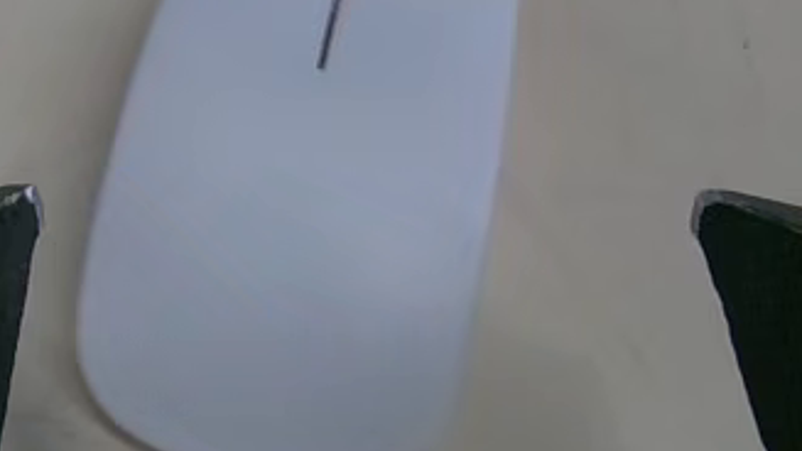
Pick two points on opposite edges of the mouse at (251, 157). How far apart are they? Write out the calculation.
Actual span: about 5.6 cm
Edges: (115, 130), (490, 205)
Span in the image = sqrt((490 - 115)^2 + (205 - 130)^2) = 382 px
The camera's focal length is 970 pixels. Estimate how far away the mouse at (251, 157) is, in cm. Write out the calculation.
Distance = focal length * actual span / span in the image = 970 * 5.6 / 382 = 14.2 cm
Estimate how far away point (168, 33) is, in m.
0.16
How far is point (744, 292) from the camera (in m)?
0.09
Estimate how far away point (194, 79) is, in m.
0.15
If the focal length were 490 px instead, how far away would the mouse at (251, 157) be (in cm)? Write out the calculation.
Distance = focal length * actual span / span in the image = 490 * 5.6 / 382 = 7.2 cm
